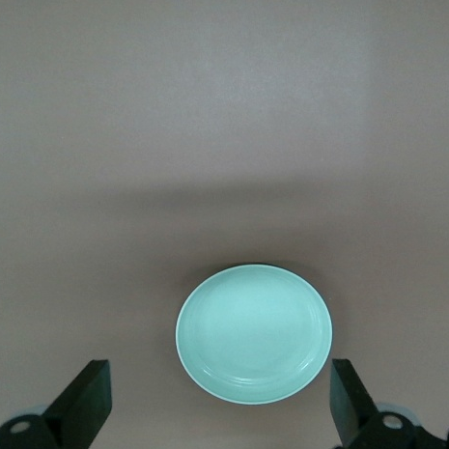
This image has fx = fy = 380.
**Question:** Edge to edge, how wide is the green plate in cm?
**Answer:** 19.6 centimeters.

**Question:** How far is the green plate from me, looking through this camera in cm?
**Answer:** 49.0 centimeters.

